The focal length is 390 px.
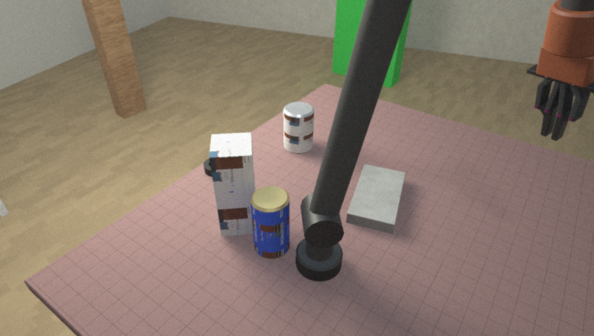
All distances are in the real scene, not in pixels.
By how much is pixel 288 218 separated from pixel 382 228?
0.663 feet

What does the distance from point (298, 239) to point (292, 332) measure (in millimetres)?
190

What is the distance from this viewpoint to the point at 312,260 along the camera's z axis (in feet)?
2.135

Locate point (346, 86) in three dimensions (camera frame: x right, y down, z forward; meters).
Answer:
(0.061, -0.101, 0.478)

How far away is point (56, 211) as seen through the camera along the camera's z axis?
1.886 meters

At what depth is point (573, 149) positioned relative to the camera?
2363 mm

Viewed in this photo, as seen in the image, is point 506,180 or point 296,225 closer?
point 296,225

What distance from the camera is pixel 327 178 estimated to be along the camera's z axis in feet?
1.803

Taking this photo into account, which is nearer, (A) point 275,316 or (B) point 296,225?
(A) point 275,316

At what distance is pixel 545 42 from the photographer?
1.561 ft

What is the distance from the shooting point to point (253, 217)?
0.649 m

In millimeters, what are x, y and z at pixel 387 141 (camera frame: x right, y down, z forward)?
(236, -71, 1014)

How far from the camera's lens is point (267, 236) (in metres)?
0.658

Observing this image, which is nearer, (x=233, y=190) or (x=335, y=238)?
(x=335, y=238)

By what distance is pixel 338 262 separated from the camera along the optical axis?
65.0cm

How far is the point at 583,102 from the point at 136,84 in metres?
2.588

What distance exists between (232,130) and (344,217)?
183.1cm
